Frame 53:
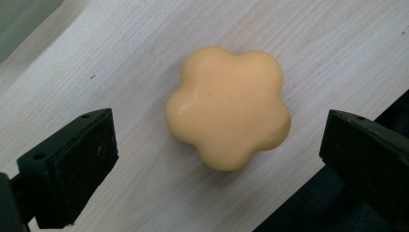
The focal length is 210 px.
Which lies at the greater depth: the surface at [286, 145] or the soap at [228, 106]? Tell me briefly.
The surface at [286, 145] lies farther out.
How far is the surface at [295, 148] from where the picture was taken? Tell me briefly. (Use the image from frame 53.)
Looks like 13.7cm.
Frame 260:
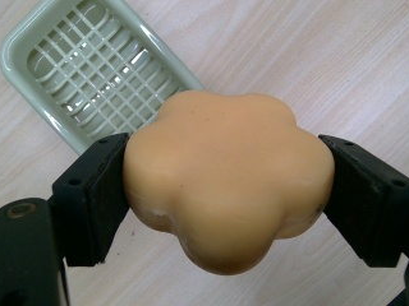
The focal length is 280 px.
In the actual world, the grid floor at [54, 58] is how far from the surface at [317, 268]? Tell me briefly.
Looks like 23.8cm.
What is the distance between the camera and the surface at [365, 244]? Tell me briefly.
Around 7.5cm.
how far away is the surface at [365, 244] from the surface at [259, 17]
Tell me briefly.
Straight line: 17.1cm.
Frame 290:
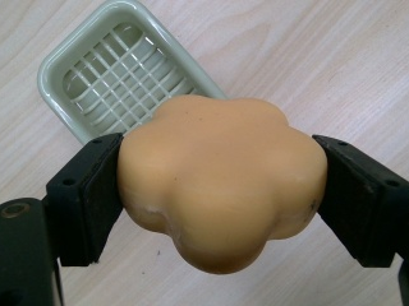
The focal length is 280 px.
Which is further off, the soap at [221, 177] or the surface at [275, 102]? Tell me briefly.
That would be the surface at [275, 102].
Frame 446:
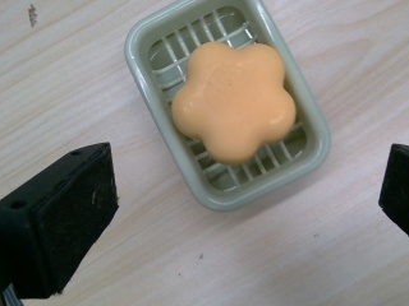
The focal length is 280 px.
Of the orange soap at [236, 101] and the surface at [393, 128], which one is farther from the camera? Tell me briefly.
The surface at [393, 128] is the farther one.
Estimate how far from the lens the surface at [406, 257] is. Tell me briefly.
Depth: 16.8cm.
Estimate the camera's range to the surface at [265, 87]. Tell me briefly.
Estimated at 14.0cm.
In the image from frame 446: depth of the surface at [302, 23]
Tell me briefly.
17.8cm.
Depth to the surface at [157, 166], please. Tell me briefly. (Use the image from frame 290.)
It's roughly 7.7cm from the lens.
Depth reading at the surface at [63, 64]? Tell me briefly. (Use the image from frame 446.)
Maybe 20.1cm.
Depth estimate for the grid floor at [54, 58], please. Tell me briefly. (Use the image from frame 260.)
Somewhere near 18.2cm.
